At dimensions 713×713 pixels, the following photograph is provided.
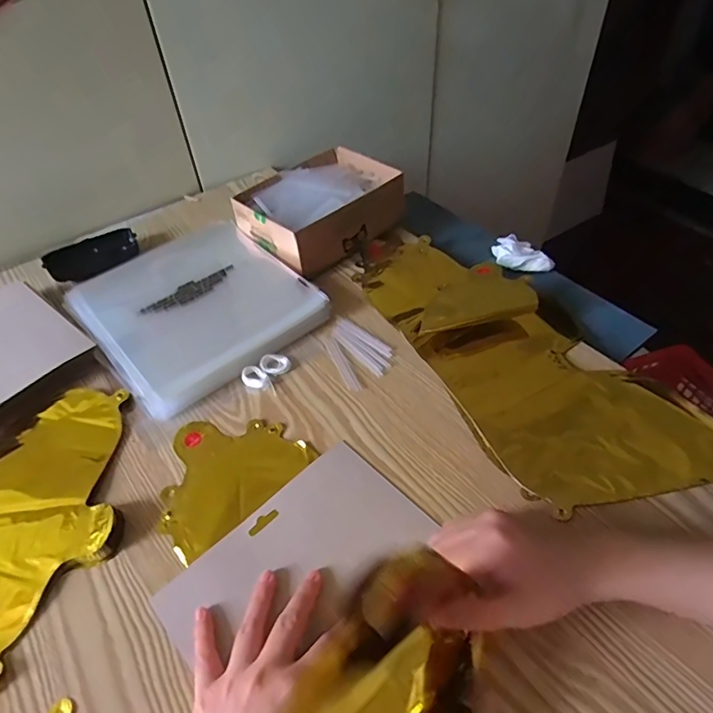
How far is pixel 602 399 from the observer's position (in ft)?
1.531

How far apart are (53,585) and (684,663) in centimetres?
44.8

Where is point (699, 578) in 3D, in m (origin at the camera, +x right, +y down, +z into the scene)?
(0.207, 0.134, 0.304)

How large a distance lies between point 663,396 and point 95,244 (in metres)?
0.693

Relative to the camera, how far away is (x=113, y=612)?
1.208 feet

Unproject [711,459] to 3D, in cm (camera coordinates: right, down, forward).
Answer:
(30.1, 8.7, 42.6)

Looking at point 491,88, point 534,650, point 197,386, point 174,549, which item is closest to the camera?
point 534,650

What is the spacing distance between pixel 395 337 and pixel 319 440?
0.489ft

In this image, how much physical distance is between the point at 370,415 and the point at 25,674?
1.042 ft

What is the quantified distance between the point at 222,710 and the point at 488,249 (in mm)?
564

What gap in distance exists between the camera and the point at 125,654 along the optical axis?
1.144 feet

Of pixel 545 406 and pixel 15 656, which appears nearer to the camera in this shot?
pixel 15 656

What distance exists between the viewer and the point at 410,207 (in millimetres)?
707

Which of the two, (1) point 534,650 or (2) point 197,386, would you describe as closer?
(1) point 534,650

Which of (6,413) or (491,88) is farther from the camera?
(491,88)

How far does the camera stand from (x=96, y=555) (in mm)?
389

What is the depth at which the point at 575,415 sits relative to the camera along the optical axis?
0.461 m

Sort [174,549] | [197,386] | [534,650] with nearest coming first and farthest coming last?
[534,650]
[174,549]
[197,386]

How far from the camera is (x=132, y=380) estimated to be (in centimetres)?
49.2

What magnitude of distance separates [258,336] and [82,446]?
19.5 centimetres

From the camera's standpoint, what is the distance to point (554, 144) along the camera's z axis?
4.595 ft

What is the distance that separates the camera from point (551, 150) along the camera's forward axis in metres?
1.407

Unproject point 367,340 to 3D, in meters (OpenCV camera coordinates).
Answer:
(0.012, -0.017, 0.541)
